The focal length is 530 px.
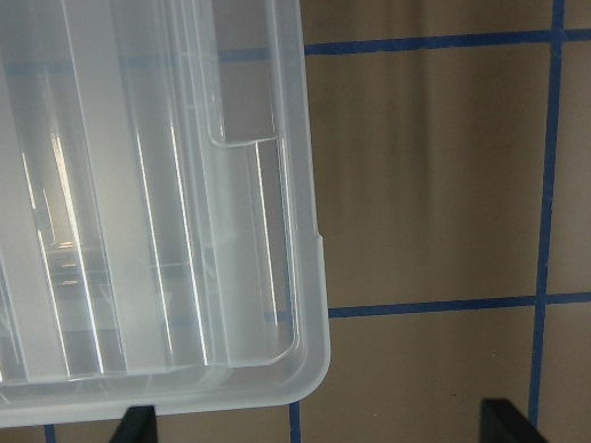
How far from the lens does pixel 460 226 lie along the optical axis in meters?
0.497

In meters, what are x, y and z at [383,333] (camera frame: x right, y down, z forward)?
(0.085, 0.109, 0.519)

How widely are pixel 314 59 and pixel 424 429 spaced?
0.381m

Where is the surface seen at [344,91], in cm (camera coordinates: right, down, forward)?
(4.2, -11.2, 46.3)

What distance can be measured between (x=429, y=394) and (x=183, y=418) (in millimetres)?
248

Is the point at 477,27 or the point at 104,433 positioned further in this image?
the point at 104,433

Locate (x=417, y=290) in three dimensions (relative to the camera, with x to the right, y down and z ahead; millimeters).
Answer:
(116, 66, 510)

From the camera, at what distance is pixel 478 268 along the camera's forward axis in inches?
20.02

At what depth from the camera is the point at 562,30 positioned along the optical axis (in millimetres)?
462

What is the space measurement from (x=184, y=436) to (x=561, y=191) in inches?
17.09

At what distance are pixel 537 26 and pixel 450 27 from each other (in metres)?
0.075

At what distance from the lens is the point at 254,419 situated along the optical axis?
53.4 cm

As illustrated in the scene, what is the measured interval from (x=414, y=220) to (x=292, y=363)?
0.212m

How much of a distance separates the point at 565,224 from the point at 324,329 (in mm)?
297

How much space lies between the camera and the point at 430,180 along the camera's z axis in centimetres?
48.6

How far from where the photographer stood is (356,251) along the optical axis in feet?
1.633

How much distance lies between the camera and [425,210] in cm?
49.2

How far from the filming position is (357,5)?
44.7 centimetres

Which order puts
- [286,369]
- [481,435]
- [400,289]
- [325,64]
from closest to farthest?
[481,435] < [286,369] < [325,64] < [400,289]

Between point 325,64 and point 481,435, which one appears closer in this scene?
point 481,435

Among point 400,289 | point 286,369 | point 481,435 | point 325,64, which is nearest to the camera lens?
point 481,435

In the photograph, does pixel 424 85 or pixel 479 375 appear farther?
pixel 479 375

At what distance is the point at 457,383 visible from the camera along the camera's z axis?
0.536m
